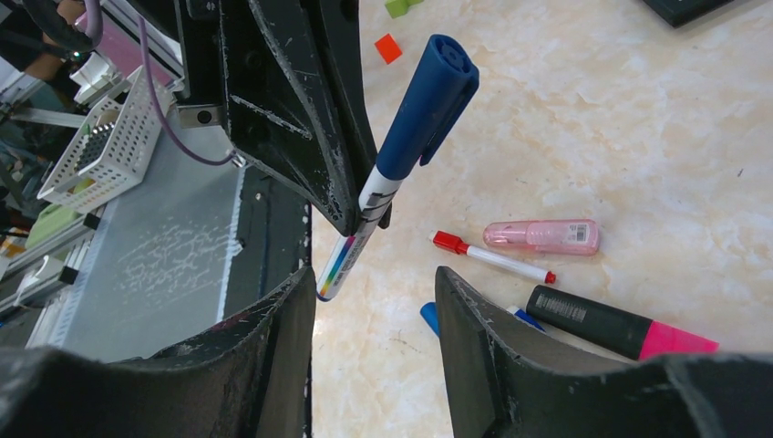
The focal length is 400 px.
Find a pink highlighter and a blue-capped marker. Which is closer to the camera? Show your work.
Pink highlighter: at (543, 236), depth ≈ 29.6 cm
Blue-capped marker: at (444, 82), depth ≈ 8.7 cm
Compare the depths: 8.7 < 29.6
Closer to the camera: blue-capped marker
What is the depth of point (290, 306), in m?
0.10
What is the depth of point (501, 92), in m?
0.41
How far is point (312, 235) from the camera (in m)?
0.45
